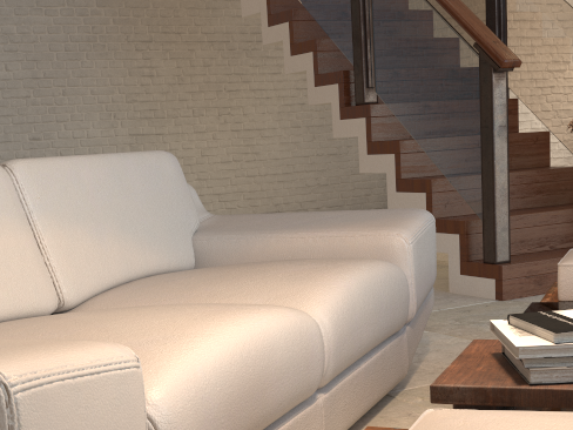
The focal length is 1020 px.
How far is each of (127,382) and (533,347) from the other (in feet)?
1.95

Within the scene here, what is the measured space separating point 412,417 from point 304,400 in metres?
0.64

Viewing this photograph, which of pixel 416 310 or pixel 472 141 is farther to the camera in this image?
pixel 472 141

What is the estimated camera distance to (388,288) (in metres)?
2.74

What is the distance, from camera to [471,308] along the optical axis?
14.6ft

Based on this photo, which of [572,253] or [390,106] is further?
[390,106]

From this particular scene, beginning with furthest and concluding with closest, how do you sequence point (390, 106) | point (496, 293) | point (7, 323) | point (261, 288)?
point (390, 106) > point (496, 293) > point (261, 288) > point (7, 323)

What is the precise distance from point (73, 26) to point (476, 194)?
5.45 meters

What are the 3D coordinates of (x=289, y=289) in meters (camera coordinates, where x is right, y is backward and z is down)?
(0.01, -2.40, 0.18)

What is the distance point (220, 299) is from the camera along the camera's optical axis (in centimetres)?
240

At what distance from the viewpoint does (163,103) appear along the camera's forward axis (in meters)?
9.66

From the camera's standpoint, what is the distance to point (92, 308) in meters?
2.54

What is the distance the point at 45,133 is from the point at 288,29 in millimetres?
3738

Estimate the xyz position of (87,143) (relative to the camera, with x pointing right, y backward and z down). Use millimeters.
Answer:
(-1771, -9313, -615)

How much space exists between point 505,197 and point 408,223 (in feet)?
5.38

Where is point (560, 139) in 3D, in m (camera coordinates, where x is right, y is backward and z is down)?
(1.46, -5.52, -0.39)

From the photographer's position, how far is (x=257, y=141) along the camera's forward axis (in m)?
10.1

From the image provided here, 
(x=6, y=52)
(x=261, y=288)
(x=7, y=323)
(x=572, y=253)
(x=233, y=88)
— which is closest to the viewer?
(x=7, y=323)

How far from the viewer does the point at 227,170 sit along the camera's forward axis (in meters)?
9.99

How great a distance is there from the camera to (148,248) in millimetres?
2952

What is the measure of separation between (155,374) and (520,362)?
57 cm

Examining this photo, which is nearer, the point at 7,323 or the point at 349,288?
the point at 7,323

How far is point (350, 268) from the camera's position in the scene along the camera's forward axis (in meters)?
2.61
